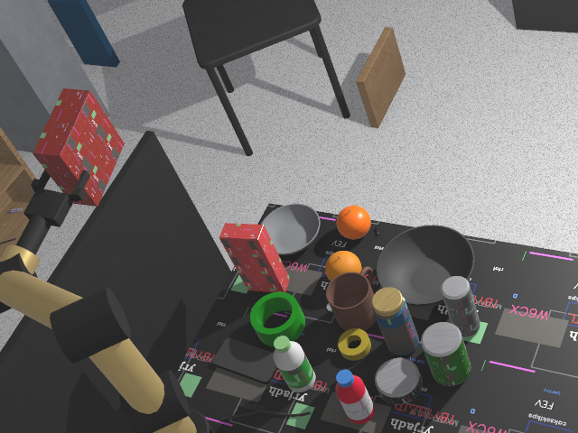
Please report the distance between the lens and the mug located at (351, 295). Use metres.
2.1 m

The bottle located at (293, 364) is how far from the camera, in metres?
1.9 m

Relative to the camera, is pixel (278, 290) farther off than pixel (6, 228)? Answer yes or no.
no

